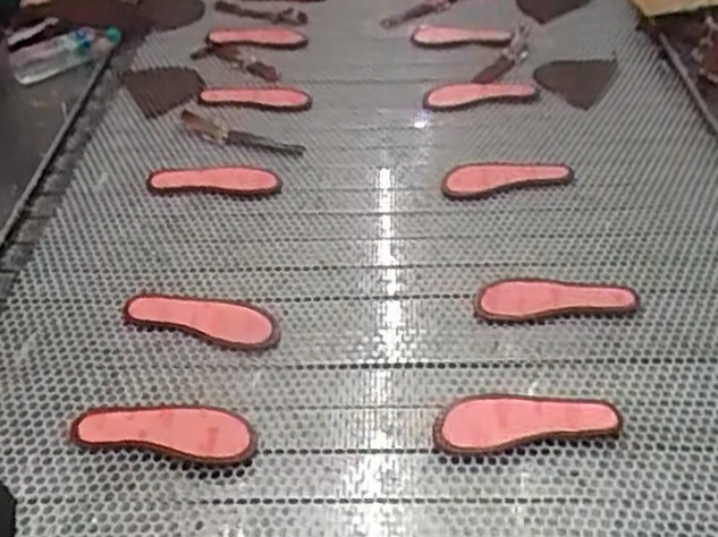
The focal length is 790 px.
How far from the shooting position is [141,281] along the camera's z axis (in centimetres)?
118.6

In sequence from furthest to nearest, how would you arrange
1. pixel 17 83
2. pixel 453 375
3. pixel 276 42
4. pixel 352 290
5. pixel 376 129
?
pixel 276 42, pixel 17 83, pixel 376 129, pixel 352 290, pixel 453 375

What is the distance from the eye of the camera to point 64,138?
4.945ft

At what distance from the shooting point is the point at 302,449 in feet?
3.125

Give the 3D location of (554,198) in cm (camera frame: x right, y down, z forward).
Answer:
(30.5, -10.9, 123.0)

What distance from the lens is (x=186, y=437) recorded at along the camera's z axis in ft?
3.121

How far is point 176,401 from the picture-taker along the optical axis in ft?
3.340

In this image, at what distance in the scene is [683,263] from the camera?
1113mm

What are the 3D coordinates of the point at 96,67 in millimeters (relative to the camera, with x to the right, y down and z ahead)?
(-545, -419, 1658)

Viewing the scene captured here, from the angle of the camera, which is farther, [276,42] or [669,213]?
[276,42]

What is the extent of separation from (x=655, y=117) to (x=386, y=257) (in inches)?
23.29

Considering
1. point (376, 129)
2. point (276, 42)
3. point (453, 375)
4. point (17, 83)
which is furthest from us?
point (276, 42)

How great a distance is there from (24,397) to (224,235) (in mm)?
383

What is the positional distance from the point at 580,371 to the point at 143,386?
1.867 feet

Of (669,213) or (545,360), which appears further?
(669,213)

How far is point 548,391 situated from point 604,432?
88 mm

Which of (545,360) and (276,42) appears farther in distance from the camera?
(276,42)

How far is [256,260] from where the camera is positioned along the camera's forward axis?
3.958ft

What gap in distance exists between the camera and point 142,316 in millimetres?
1118

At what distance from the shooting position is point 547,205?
1220 mm

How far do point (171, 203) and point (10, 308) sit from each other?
1.012 feet

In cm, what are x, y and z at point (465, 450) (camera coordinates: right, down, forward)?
(12.5, 21.4, 92.4)

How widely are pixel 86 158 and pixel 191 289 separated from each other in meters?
0.436
